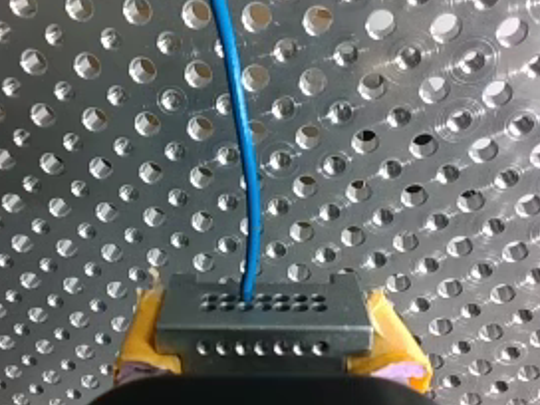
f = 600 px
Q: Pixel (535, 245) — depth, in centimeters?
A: Approx. 22.6 cm
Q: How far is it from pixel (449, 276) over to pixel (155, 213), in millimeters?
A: Approx. 121 mm
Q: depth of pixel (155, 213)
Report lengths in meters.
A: Approx. 0.245 m
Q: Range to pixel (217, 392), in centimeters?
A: Approx. 8.3 cm
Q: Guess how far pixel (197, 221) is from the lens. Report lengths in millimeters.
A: Approx. 242 mm
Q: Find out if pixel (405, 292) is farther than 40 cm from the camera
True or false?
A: False
